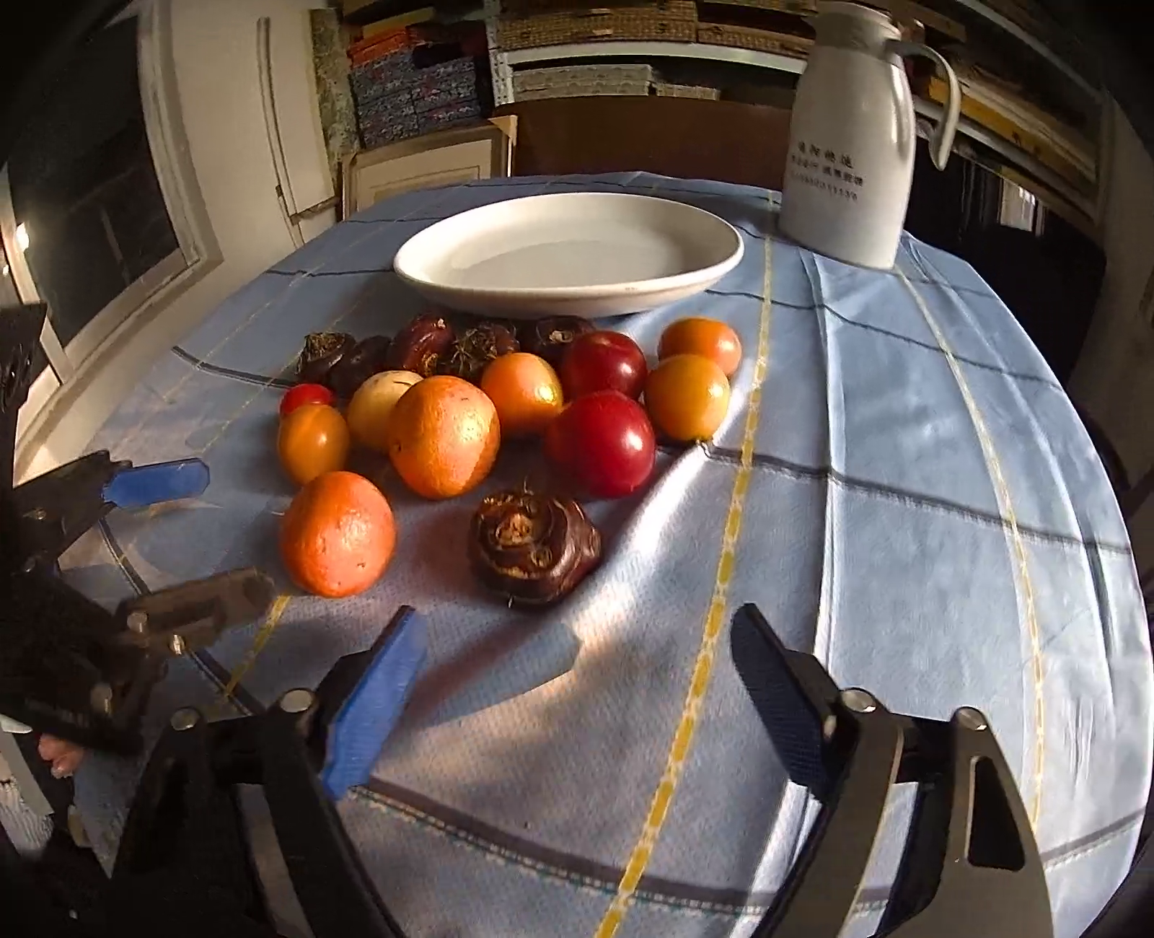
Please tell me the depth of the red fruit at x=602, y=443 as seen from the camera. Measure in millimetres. 151mm.
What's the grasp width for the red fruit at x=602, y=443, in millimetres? 40mm.
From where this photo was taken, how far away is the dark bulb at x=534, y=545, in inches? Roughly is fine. 5in.
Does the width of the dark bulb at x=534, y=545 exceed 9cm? No.
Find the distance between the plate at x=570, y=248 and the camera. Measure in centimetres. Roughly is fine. 33cm.
